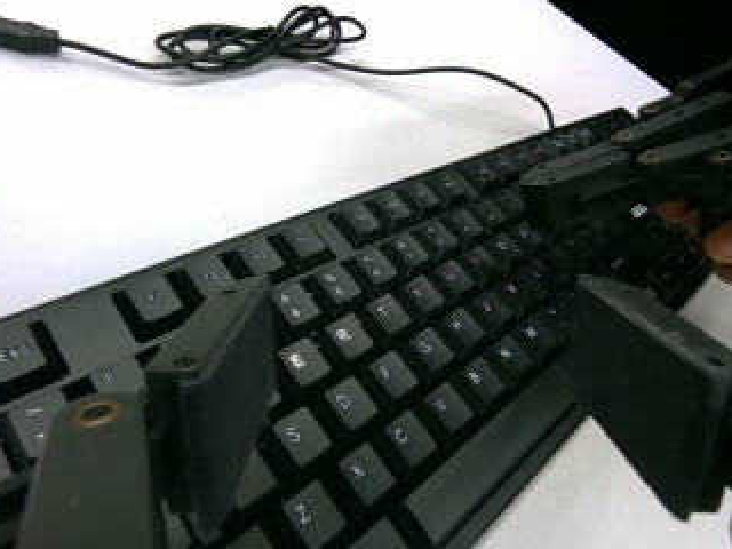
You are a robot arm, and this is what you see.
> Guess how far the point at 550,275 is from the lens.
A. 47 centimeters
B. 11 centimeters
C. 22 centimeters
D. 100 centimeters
C
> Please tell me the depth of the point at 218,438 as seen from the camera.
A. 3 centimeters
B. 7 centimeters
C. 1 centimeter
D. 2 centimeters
B
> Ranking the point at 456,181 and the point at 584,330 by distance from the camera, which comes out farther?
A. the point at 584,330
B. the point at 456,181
B
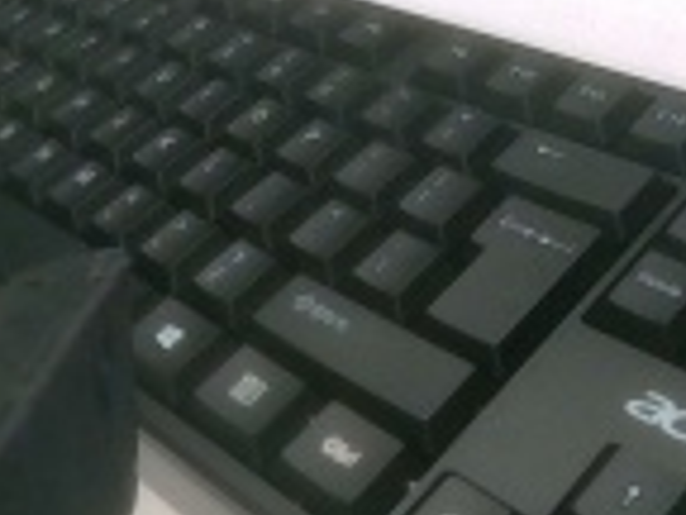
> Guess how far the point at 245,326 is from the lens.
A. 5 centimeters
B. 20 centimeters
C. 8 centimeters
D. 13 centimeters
B
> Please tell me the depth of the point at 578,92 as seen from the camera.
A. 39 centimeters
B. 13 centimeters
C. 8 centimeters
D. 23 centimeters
D
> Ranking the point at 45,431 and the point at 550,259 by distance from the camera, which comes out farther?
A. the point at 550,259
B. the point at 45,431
A
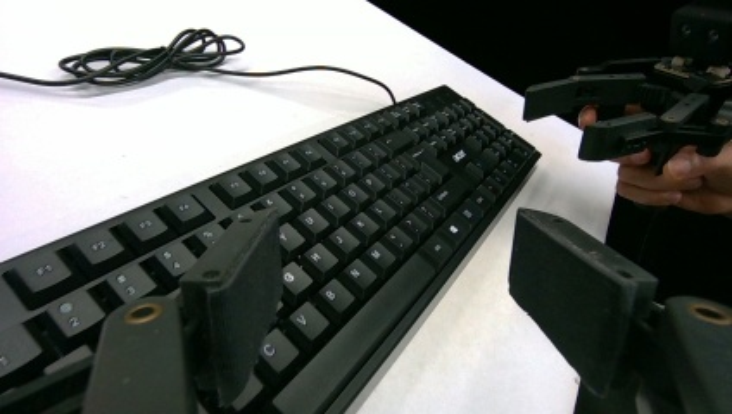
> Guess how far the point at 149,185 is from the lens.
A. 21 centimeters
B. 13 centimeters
A
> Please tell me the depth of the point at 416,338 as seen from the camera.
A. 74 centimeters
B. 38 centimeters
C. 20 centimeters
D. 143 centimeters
C
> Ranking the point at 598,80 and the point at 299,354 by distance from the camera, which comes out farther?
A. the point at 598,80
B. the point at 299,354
A
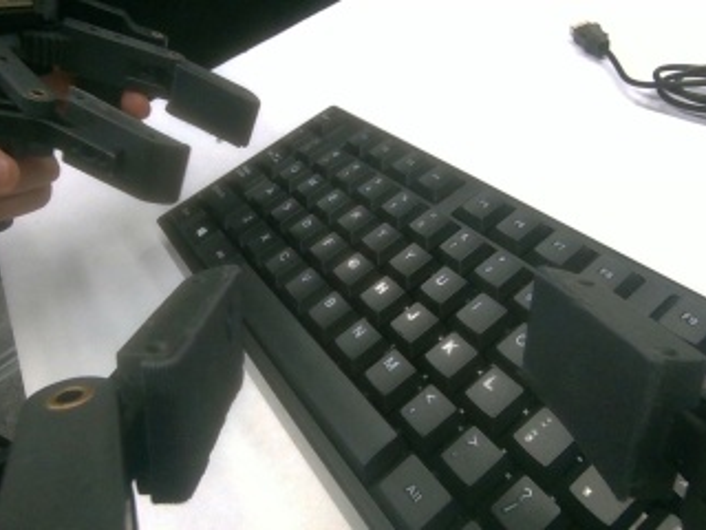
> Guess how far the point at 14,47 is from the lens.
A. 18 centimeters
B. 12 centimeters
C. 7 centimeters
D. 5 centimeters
A
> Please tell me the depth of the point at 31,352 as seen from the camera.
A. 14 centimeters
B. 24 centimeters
B
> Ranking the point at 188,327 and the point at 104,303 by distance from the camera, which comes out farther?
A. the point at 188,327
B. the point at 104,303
B
